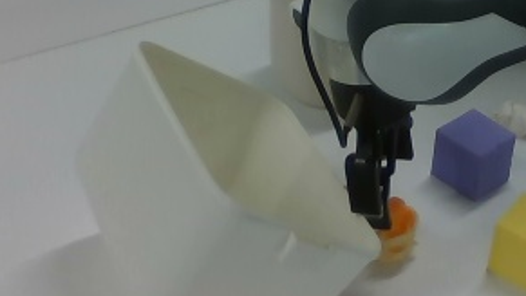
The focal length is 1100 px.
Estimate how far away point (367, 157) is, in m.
0.934
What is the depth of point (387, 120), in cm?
93.3
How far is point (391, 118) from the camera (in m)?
0.934
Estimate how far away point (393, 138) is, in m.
0.966
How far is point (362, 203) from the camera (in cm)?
95.8
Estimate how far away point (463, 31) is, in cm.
72.5
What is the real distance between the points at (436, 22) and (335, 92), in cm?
23.2
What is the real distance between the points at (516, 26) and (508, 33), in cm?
0.8
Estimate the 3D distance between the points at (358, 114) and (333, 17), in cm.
10.7
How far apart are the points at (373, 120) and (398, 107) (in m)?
0.024
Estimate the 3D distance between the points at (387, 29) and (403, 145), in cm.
33.8
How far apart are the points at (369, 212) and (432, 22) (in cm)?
27.8
